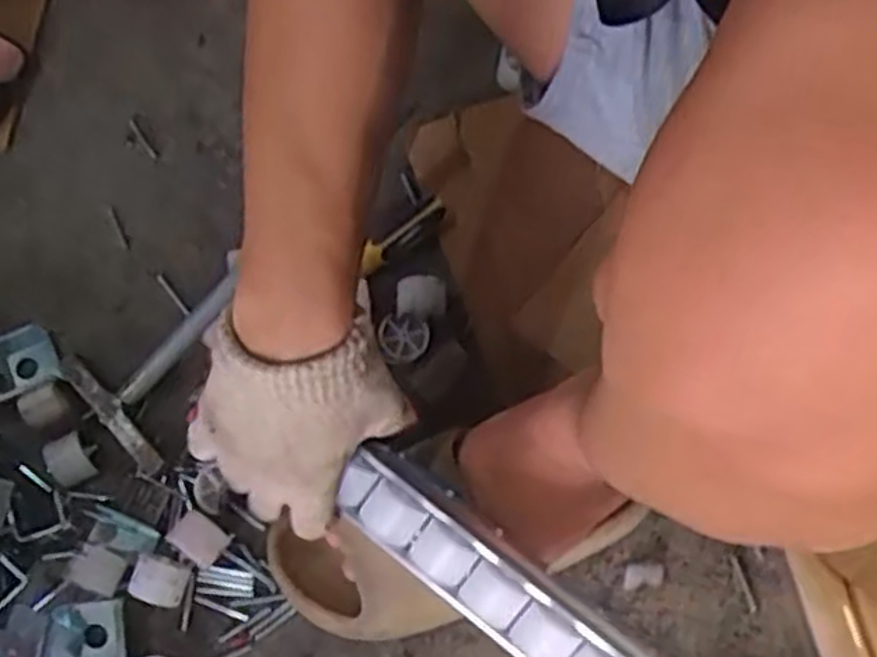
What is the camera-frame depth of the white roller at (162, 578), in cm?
58.9
